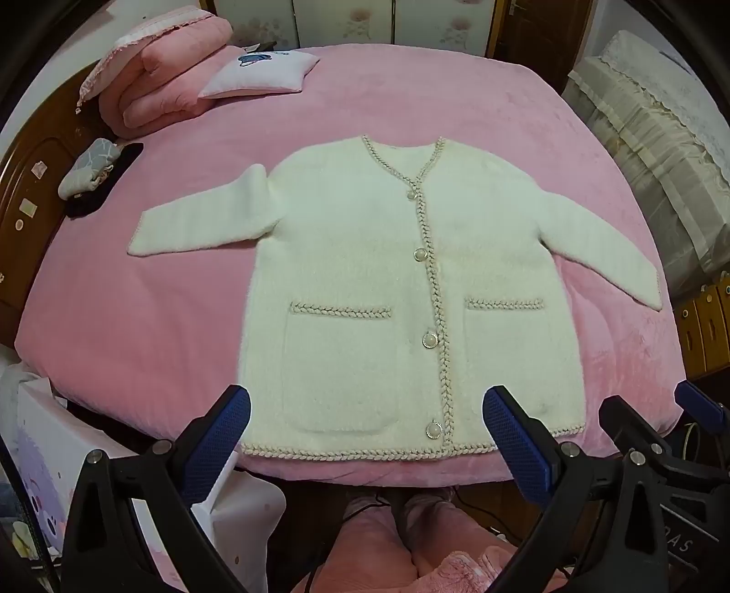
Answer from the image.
Query: Between the point at (406, 184) and the pink bed at (160, 329), what's closest to the camera? Reply in plain English.
Result: Comparing the point at (406, 184) with the pink bed at (160, 329), the nearer to the camera is the pink bed at (160, 329).
Query: How far does the camera sit from the point at (512, 284)? Reply in plain English.
Result: Relative to the camera, the point at (512, 284) sits at a depth of 418 mm.
Query: i need the depth for the white cardigan at (402, 292)
Reply in plain English.
Result: In this image, the depth of the white cardigan at (402, 292) is roughly 417 mm.
Query: Camera-to-point at (377, 222) range? Reply in plain English.
Result: Looking through the camera, the point at (377, 222) is about 465 mm away.
Query: Does the point at (542, 162) appear deeper in the image than the point at (458, 475)? True or false?
Result: True.
Query: How far does the point at (334, 359) lie from the point of view of this shot? Reply in plain English.
Result: Along the camera's viewing axis, the point at (334, 359) is 382 mm out.
